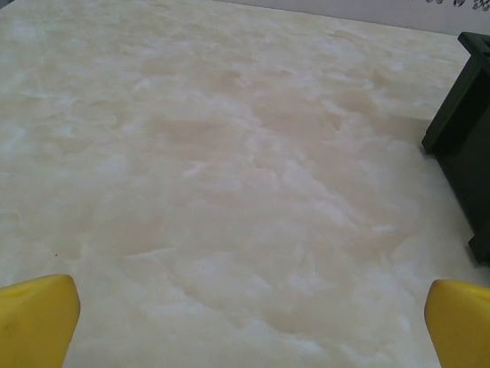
How much more must the gripper move forward for its fingers to be level with the black bin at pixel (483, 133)?
125mm

Operator question: is the black bin to the gripper's left in this view? (Y/N)
N

